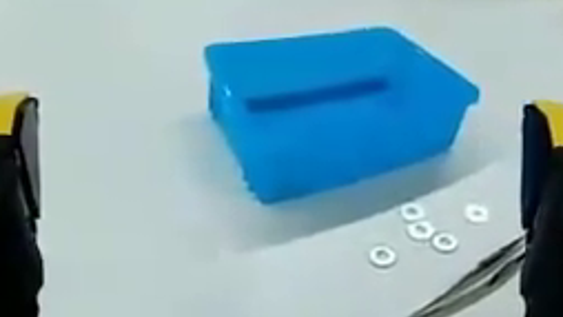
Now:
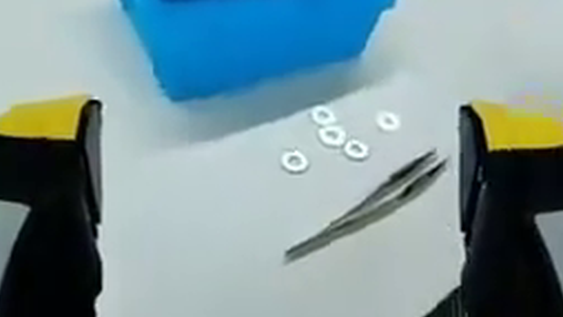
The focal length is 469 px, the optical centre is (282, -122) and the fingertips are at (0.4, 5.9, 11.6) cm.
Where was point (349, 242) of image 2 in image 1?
out of view
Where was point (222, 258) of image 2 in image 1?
out of view
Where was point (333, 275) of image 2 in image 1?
out of view
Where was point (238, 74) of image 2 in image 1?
[327, 176]
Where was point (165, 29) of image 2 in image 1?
[254, 137]
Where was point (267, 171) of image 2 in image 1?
[355, 267]
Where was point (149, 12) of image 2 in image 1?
[238, 121]
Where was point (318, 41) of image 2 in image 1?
[404, 140]
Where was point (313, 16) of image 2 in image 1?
[399, 117]
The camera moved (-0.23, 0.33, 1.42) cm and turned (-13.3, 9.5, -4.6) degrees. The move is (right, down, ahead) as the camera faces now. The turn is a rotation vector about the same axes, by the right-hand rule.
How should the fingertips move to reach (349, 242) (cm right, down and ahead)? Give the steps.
In image 1: out of view, so can't triangulate
Depth by eye ≈ 18.0 cm
Right of the camera ≈ 3.3 cm
Down from the camera ≈ 18.1 cm
From the fingertips = (right, down, depth) − fingertips = (3.3, 18.1, 18.0) − (0.4, 5.9, 11.6) = (2.9, 12.2, 6.4) cm
Would closing now pinch that exact spot? no
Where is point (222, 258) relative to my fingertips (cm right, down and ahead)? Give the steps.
In image 1: out of view, so can't triangulate
Depth by eye ≈ 16.0 cm
Right of the camera ≈ -2.7 cm
Down from the camera ≈ 17.2 cm
From the fingertips = (right, down, depth) − fingertips = (-2.7, 17.2, 16.0) − (0.4, 5.9, 11.6) = (-3.1, 11.3, 4.4) cm
Would closing now pinch that exact spot? no
